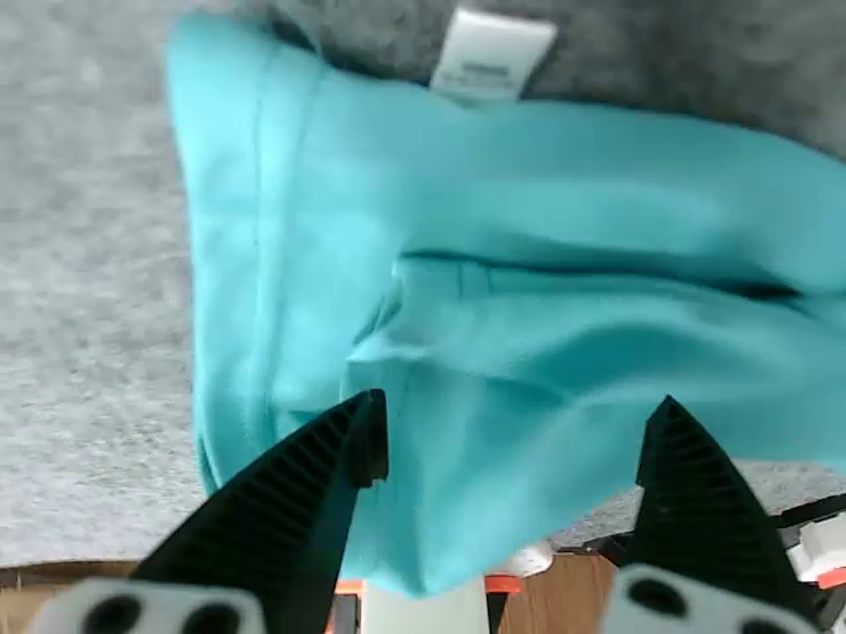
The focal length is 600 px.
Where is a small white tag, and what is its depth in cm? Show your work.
Position in the image: (492, 53)
Opposite edges: (443, 50), (537, 65)
Size in pixels = √((537 - 443)² + (65 - 50)²) = 95 px
Actual size ≈ 1.5 cm
Distance = focal length × actual size / size in pixels = 600 × 1.5 / 95 = 9.5 cm
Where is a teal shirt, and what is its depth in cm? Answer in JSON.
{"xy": [533, 270], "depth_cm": 12.3}
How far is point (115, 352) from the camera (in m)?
0.151
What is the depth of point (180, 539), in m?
0.086
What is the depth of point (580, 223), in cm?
11.3
